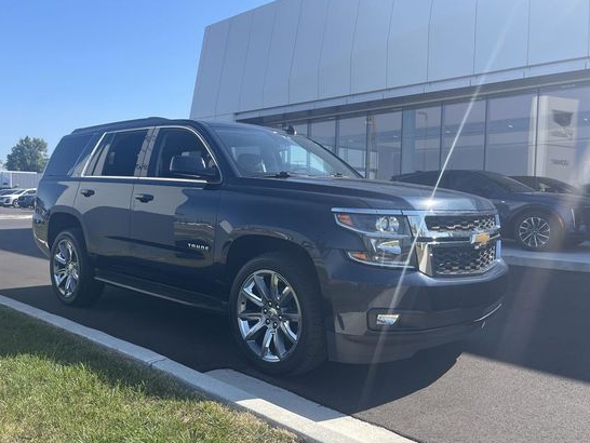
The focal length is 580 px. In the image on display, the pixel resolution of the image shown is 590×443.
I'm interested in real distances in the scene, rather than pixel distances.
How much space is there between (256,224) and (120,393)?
1.46 m

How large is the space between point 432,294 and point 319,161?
6.79 feet

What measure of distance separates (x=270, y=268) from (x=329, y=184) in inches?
29.4

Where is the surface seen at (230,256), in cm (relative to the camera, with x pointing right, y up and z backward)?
(-50, -27, -443)

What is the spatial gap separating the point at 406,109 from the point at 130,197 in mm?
13715

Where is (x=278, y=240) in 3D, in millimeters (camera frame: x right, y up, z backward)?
(-121, -135, -4111)

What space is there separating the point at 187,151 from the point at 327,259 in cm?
201

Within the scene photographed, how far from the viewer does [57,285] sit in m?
6.32

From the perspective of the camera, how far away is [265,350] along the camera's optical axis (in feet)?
13.5

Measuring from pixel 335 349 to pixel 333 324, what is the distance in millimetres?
165

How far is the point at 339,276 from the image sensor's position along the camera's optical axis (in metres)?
3.66

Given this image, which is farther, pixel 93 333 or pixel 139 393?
pixel 93 333

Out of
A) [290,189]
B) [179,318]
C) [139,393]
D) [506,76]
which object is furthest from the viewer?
[506,76]

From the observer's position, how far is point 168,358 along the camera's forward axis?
434cm

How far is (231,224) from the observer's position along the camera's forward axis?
171 inches

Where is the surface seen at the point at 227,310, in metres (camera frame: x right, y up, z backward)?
(-0.53, -0.69, -4.46)

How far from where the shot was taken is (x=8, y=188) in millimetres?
61758

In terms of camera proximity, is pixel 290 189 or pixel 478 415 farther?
pixel 290 189

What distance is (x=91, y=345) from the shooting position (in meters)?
4.44

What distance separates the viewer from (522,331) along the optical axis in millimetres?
5459

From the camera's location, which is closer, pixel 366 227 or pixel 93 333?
pixel 366 227

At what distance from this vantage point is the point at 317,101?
18.4 meters

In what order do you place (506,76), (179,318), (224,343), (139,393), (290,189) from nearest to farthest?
1. (139,393)
2. (290,189)
3. (224,343)
4. (179,318)
5. (506,76)
